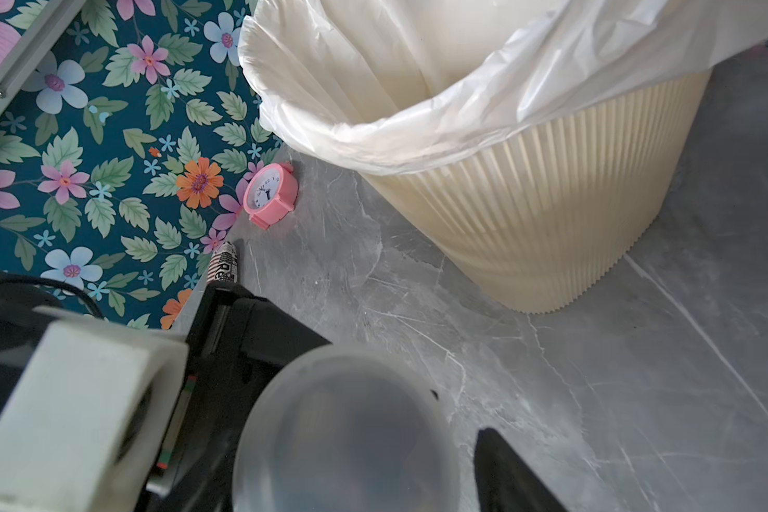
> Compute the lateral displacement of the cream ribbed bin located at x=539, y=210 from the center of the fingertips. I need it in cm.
About 10.2 cm right, I think.
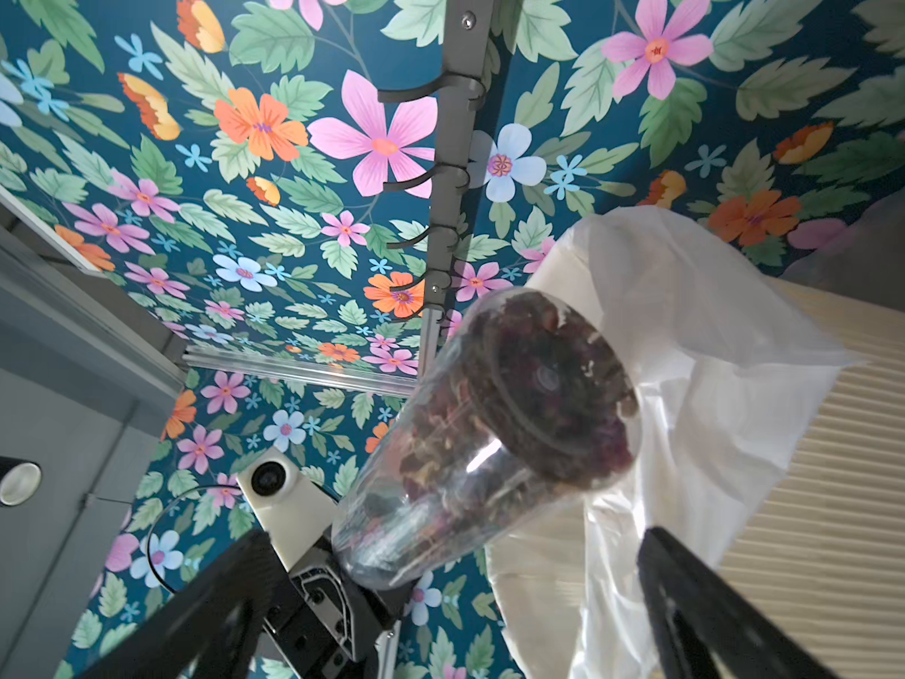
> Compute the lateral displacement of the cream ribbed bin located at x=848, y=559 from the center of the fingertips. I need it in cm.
About 17.9 cm right, I think.
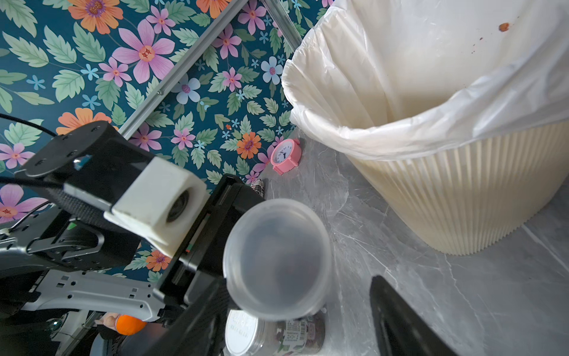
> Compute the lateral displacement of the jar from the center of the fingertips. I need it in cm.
About 4.9 cm left, I think.
